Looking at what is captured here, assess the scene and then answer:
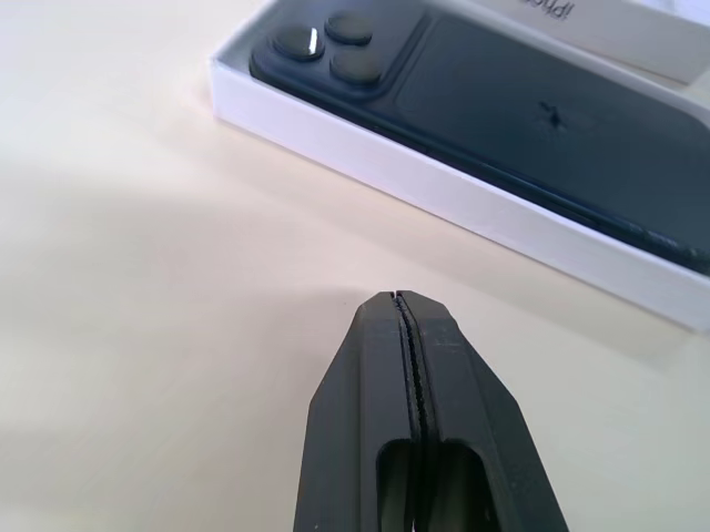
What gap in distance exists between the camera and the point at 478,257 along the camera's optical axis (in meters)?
0.124

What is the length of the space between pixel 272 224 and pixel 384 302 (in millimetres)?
47

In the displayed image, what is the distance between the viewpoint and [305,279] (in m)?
0.111

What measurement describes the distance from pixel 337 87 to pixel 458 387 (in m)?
0.085

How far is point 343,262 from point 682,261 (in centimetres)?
8.7

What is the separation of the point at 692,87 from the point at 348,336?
203 mm

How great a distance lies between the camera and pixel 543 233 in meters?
0.116

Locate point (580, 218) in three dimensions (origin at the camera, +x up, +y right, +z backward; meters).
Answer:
(0.013, 0.058, -0.111)

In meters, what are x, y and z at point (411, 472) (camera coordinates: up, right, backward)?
(-0.028, 0.008, -0.059)

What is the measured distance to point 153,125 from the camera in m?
0.127

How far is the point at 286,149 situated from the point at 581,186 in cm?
8.3

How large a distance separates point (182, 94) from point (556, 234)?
117 millimetres

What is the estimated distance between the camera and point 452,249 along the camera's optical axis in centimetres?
12.4

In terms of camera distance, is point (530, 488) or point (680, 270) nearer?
point (530, 488)

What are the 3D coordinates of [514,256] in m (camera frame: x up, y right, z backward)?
(0.003, 0.046, -0.126)

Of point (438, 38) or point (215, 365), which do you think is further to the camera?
point (438, 38)

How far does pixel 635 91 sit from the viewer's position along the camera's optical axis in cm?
14.6

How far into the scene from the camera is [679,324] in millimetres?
125

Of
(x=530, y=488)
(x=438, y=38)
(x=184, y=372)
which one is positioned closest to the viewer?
(x=530, y=488)

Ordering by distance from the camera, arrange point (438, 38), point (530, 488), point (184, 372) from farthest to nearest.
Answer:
point (438, 38) → point (184, 372) → point (530, 488)

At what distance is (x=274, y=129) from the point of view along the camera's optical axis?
0.124 metres

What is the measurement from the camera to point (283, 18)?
4.95 inches

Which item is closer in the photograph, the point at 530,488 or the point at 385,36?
the point at 530,488
